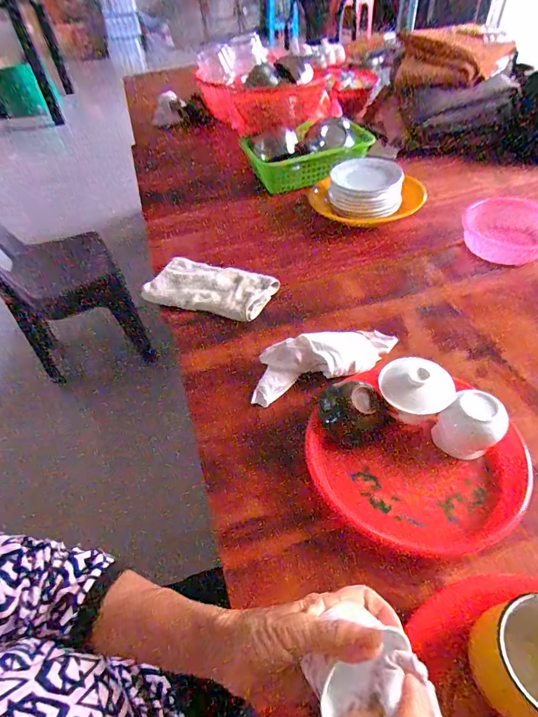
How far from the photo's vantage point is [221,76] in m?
1.208

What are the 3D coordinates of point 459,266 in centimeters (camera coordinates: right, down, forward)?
(36.9, -16.6, 76.6)

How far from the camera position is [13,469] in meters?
1.852

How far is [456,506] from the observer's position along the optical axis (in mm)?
411

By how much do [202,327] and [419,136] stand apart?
0.872 meters

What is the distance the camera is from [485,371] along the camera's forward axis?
558mm

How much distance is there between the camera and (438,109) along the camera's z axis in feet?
3.710

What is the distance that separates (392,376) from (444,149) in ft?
3.109

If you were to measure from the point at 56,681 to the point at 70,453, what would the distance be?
1.979m

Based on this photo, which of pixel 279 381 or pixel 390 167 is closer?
pixel 279 381

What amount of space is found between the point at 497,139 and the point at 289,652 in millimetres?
1293

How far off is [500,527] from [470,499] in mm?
42

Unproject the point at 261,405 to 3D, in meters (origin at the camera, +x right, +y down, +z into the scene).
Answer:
(-0.010, 0.075, 0.548)

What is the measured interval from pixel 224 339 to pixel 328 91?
0.903 metres

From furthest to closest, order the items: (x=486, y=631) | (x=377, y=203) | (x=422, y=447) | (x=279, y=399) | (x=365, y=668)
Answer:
(x=377, y=203), (x=279, y=399), (x=422, y=447), (x=486, y=631), (x=365, y=668)

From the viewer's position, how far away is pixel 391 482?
0.446m

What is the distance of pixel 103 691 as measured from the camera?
246 mm

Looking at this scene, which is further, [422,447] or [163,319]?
[163,319]

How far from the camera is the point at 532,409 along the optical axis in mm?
508

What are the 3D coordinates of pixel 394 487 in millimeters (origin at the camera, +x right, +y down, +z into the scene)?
(153, 161, 441)

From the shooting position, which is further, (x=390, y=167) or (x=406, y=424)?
(x=390, y=167)

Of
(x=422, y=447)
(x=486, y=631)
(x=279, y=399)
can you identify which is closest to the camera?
(x=486, y=631)

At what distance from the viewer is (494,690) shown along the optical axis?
0.945 ft
